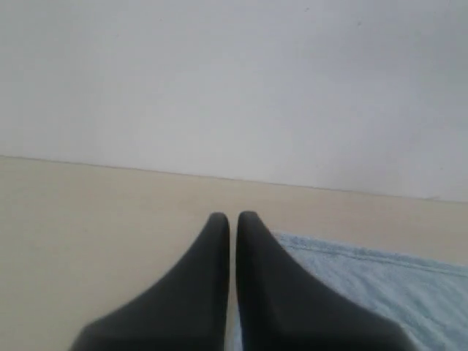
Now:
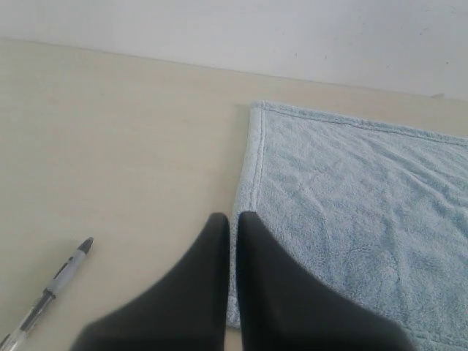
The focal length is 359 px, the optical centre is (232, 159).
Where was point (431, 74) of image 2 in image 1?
[422, 181]
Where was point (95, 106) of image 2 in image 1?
[79, 249]
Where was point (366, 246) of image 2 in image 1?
out of view
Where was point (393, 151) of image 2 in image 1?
[387, 294]
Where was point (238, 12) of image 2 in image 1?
[225, 130]
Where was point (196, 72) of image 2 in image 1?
[185, 186]
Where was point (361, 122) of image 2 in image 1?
[354, 250]
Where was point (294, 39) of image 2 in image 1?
[282, 151]
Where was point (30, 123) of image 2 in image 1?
[11, 284]
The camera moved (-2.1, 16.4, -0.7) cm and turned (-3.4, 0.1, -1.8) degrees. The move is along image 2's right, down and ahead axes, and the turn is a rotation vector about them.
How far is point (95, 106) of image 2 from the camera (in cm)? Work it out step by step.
Match in image 1: (79, 249)
Lens distortion: small
With the camera's turn undone = (79, 249) rotated by (3.4, -0.1, 1.8) degrees = (78, 222)
Disparity in y = 222 − 106 = 116 px
Pixels from centre = 222 − 159 = 63 px
Depth = (focal length × move down − pixels from centre × move ahead) ÷ disparity = (359 × 16.4 − 63 × (-0.7)) ÷ 116 = (5887.6 − (-44.1)) ÷ 116 = 5931.7 ÷ 116 = 51.1 cm
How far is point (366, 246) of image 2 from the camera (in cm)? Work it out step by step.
Match in image 1: out of view, so can't triangulate
Estimated depth ≈ 35.5 cm
